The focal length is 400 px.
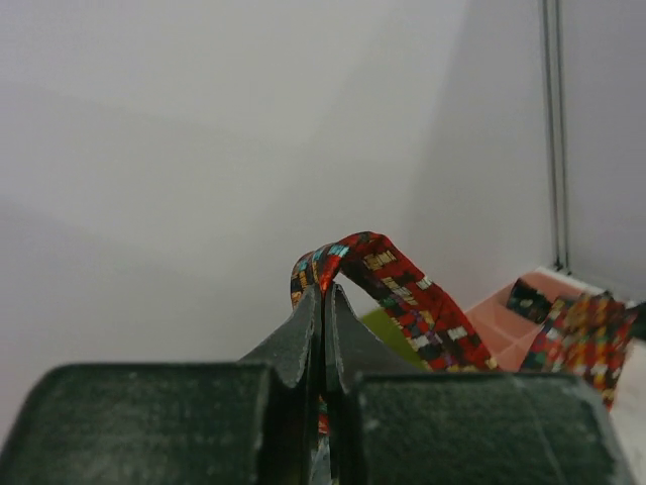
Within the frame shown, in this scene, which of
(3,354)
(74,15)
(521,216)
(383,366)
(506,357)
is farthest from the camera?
(521,216)

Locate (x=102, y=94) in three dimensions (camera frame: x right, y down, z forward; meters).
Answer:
(-0.291, -0.193, 0.505)

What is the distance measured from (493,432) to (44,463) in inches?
1.35

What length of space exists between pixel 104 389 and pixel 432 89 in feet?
2.525

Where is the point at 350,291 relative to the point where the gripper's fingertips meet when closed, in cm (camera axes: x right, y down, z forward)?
(4.3, 7.2, 60.8)

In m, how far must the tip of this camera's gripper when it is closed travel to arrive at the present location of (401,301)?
0.058

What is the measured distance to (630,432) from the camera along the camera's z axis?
0.596 m

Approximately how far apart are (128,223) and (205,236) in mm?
108

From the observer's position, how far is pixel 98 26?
1.591ft

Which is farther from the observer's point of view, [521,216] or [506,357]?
[521,216]

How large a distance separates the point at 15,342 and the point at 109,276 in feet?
0.479

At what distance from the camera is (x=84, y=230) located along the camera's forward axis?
53.6 centimetres

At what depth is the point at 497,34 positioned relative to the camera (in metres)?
0.740

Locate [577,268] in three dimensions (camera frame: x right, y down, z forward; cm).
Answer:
(61.3, 5.9, 96.7)

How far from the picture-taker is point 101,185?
0.530 m

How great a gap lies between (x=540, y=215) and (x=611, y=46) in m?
0.367

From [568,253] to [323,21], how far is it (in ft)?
2.604

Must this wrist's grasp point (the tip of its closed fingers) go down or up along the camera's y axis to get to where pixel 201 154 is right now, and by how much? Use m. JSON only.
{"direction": "up", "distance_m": 0.150}

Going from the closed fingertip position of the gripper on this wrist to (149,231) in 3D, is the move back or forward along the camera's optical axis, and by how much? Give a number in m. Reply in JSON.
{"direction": "forward", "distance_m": 0.423}

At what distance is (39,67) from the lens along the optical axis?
470mm

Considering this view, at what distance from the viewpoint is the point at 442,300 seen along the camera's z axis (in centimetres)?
19.5

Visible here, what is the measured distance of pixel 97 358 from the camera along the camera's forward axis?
1.927ft

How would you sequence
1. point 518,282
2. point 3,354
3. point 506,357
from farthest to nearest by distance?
point 518,282, point 506,357, point 3,354

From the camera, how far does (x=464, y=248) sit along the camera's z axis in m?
0.858

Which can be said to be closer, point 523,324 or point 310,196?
point 310,196

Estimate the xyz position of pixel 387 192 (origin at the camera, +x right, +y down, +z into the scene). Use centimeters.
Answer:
(10.7, -9.5, 73.1)

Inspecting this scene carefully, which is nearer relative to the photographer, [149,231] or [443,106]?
[149,231]
